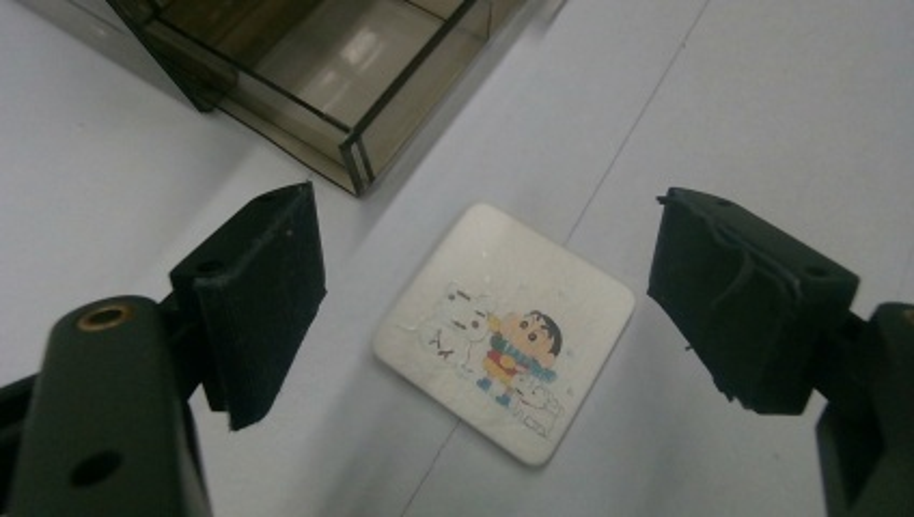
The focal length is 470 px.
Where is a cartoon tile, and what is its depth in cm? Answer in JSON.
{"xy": [503, 326], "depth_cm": 13.5}
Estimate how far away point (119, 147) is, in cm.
16.4
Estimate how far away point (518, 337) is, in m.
0.134
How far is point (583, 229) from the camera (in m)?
0.148
